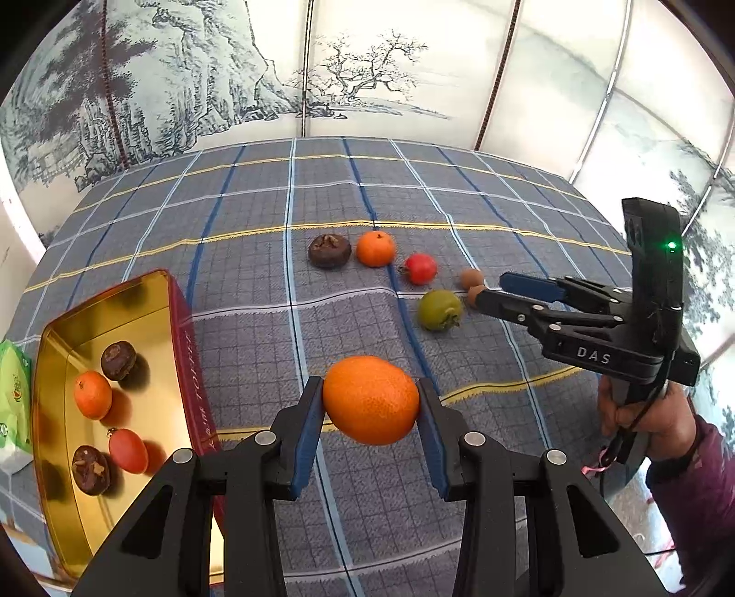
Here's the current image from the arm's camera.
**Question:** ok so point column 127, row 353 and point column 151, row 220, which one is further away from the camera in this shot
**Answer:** point column 151, row 220

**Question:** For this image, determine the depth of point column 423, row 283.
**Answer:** 27.1 centimeters

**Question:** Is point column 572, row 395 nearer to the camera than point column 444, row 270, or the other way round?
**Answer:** point column 572, row 395

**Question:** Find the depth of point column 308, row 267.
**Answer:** 27.5 centimeters

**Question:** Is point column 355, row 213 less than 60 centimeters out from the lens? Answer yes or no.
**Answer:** yes

